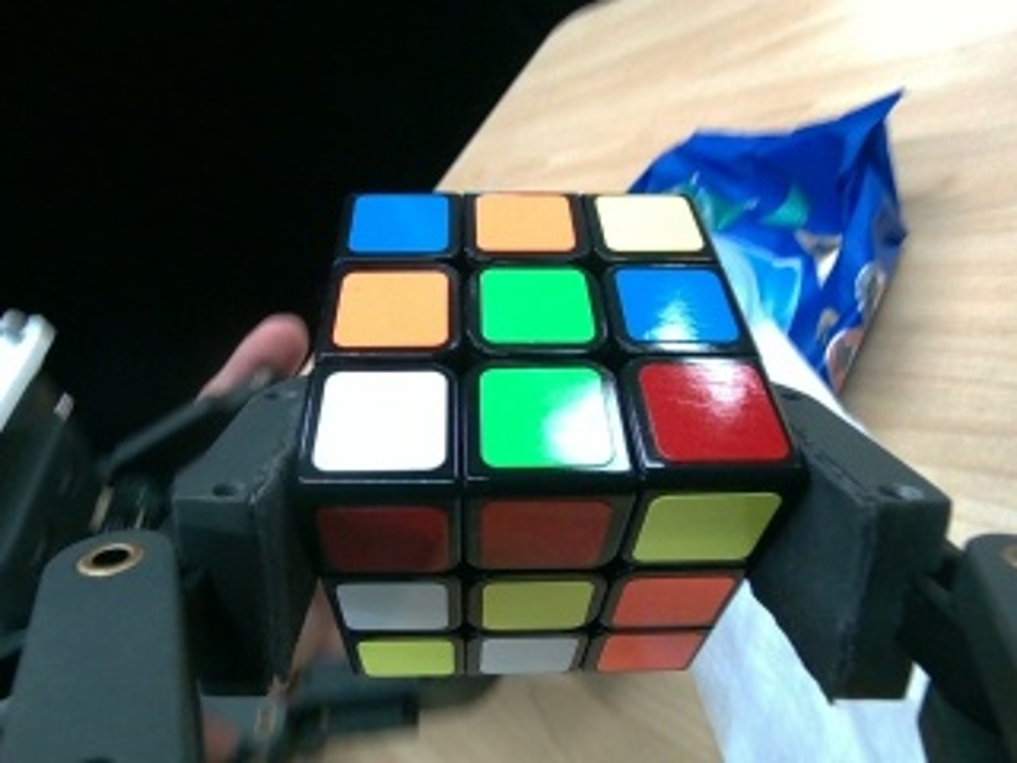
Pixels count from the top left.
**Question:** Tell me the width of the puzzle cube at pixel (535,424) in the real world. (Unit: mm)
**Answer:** 55 millimeters

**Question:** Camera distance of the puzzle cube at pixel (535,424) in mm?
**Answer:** 80 millimeters

